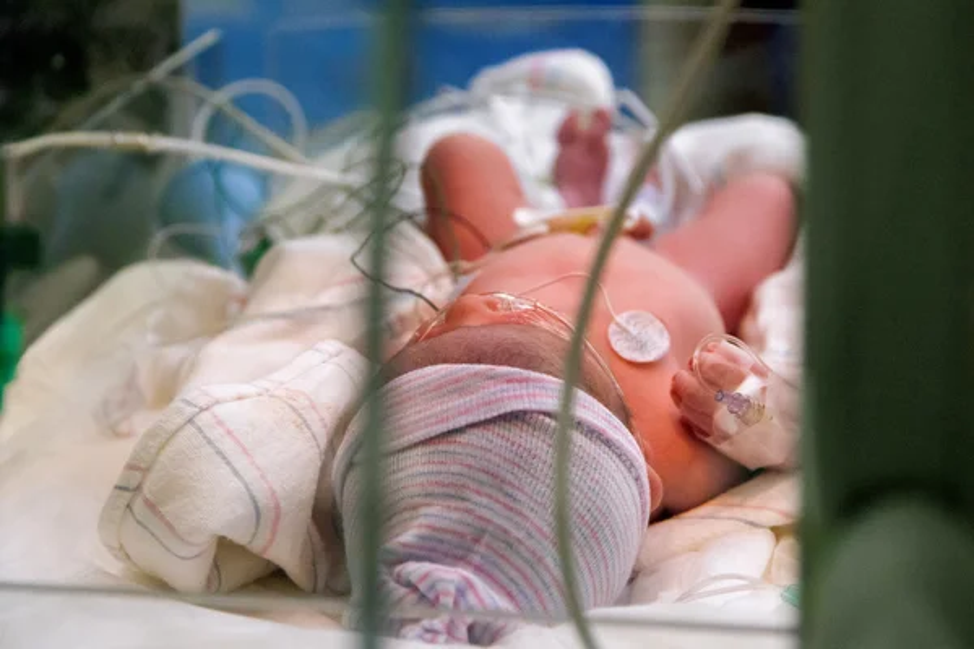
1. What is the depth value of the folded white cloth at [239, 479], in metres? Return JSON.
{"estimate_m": 0.567}
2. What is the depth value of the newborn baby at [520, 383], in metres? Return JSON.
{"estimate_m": 0.564}
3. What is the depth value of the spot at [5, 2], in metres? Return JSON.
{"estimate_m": 0.812}
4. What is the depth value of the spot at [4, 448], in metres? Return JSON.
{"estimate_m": 0.677}
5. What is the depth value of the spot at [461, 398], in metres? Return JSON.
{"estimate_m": 0.564}
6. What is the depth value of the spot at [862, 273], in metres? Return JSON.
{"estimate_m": 0.416}
